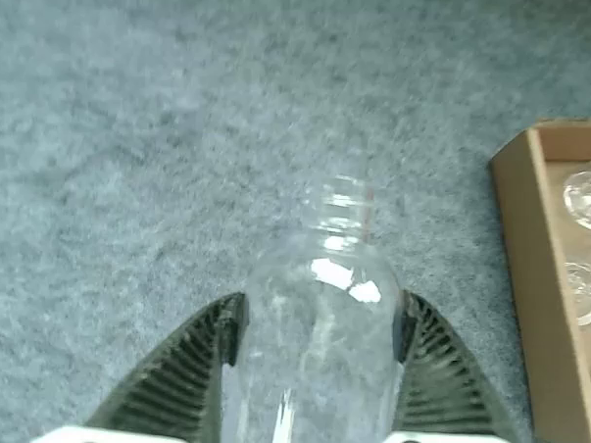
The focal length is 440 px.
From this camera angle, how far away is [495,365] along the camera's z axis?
226 mm

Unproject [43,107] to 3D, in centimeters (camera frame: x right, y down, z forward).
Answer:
(-13.5, -6.1, 24.2)

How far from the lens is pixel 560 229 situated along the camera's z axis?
24.8 centimetres

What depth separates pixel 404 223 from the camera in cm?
24.2

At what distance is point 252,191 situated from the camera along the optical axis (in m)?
0.239

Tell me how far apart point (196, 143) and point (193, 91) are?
0.106ft

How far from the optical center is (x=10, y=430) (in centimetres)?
19.9

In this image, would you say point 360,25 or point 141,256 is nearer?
point 141,256

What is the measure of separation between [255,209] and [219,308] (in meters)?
0.122

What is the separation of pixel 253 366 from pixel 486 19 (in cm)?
27.0

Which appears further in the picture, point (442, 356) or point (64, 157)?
point (64, 157)

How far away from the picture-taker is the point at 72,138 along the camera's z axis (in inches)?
9.38

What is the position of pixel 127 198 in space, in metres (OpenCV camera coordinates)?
(-0.087, -0.012, 0.232)

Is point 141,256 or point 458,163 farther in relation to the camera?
point 458,163

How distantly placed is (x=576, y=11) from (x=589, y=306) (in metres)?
0.201

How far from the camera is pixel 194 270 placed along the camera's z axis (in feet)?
0.740

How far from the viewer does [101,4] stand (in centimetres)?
26.4

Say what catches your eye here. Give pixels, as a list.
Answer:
- clear bottle [320,293]
